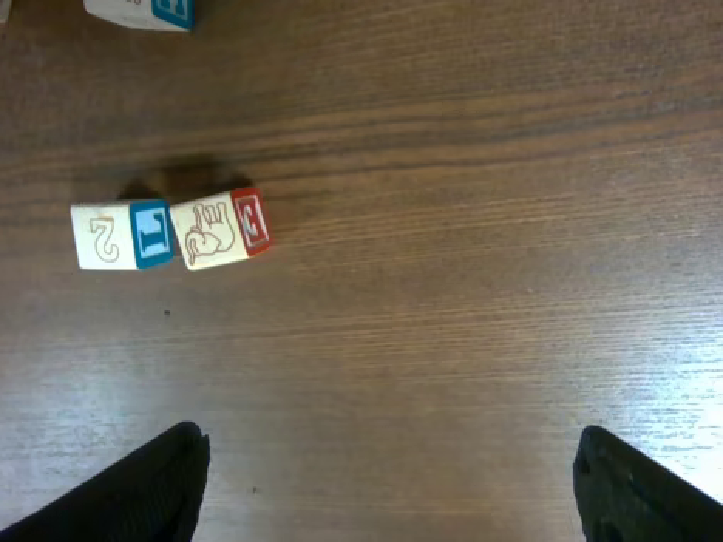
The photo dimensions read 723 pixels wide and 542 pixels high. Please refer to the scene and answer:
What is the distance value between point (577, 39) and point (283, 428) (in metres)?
0.235

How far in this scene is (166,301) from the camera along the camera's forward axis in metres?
0.271

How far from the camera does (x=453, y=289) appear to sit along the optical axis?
0.774ft

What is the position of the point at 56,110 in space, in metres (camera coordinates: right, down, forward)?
(-0.153, -0.081, 0.259)

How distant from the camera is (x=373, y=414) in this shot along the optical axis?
0.261 metres

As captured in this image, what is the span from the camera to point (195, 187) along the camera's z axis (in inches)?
9.91

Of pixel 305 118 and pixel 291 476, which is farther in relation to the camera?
pixel 291 476

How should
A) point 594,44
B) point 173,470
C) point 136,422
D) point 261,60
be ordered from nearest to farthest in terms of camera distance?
point 173,470 → point 594,44 → point 261,60 → point 136,422

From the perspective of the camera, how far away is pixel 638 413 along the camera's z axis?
0.231 m

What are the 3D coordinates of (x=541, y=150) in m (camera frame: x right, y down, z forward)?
(0.078, -0.052, 0.213)

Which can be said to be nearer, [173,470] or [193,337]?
[173,470]

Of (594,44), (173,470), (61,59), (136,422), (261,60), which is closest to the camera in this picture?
(173,470)

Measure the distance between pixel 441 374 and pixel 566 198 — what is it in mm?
102

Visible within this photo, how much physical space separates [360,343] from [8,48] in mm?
229

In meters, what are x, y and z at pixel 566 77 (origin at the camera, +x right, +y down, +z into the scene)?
(0.086, -0.081, 0.204)

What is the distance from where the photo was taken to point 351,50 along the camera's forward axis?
0.220m

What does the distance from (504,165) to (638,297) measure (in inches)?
3.34

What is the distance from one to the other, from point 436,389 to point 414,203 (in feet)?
0.308

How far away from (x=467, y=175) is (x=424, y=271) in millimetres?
49

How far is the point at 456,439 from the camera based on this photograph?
0.254 metres

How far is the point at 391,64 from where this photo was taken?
218 millimetres

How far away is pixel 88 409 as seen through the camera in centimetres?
30.0

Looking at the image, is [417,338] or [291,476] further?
[291,476]
